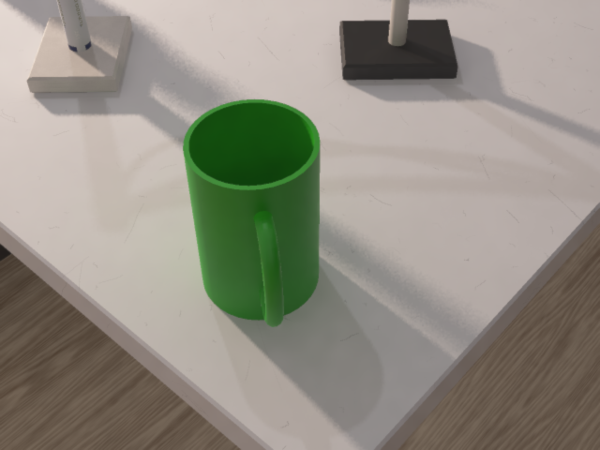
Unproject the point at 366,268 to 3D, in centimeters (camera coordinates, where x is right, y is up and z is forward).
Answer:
(4.2, -2.7, 52.0)

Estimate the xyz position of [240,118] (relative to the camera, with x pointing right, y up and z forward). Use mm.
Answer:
(-34, 60, 469)

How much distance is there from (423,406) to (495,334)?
0.254 ft

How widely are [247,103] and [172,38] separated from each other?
0.854 ft

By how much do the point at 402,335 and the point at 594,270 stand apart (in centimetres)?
116.5

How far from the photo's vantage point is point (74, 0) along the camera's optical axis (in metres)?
0.626

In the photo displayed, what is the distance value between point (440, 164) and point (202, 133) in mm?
199

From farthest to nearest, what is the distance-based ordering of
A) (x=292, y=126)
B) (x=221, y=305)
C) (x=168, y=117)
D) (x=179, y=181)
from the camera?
1. (x=168, y=117)
2. (x=179, y=181)
3. (x=221, y=305)
4. (x=292, y=126)

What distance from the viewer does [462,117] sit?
0.620 meters

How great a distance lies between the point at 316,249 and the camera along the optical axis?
485mm

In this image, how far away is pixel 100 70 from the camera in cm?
64.0

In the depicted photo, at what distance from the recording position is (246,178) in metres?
0.503

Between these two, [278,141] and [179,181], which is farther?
[179,181]

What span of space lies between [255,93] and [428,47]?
0.143m

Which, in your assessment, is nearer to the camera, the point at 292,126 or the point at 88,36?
the point at 292,126

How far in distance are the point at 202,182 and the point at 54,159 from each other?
21.2 centimetres

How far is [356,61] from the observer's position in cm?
64.5

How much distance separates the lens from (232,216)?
430 millimetres

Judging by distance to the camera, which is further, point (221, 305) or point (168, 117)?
point (168, 117)

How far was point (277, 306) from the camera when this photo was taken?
42.5cm

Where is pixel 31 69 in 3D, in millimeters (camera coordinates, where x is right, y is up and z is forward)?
(-208, 120, 642)

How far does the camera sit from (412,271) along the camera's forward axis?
518 millimetres

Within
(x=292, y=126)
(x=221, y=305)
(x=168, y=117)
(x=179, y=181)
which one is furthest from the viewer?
(x=168, y=117)
